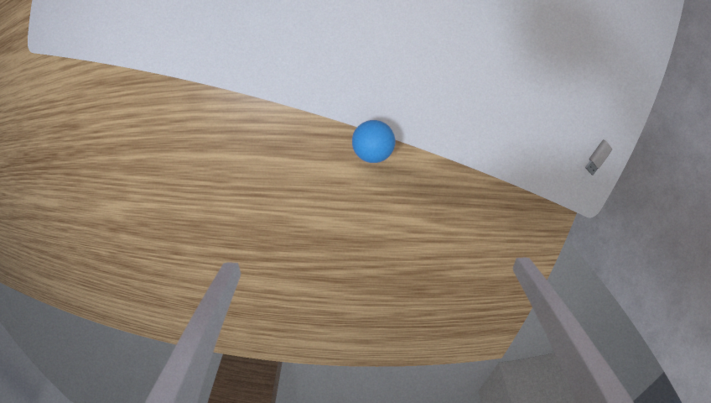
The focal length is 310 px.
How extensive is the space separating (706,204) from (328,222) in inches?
24.31

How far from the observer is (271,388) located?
3.242 feet

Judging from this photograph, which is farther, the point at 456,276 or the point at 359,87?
the point at 456,276

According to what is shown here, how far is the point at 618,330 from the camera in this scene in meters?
1.57

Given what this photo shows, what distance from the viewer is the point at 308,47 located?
20.4 cm

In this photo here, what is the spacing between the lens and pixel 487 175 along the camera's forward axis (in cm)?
25.5

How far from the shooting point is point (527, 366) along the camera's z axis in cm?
153.3

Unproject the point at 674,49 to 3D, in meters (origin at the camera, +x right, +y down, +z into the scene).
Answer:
(0.605, -0.287, 0.316)

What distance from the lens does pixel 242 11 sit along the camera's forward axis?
0.19 meters

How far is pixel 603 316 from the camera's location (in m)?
1.46

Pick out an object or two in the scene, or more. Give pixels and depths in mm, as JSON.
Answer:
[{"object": "plug", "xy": [599, 157], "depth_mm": 233}, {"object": "ball", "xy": [373, 141], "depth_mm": 207}]

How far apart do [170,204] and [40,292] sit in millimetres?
459

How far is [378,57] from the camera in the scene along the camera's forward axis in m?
0.21

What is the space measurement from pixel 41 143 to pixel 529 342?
2091 millimetres

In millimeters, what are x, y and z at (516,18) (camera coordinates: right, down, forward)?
(123, -140, 189)

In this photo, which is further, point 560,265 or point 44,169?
point 560,265

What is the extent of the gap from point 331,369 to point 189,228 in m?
1.56

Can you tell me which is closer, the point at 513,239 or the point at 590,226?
the point at 513,239
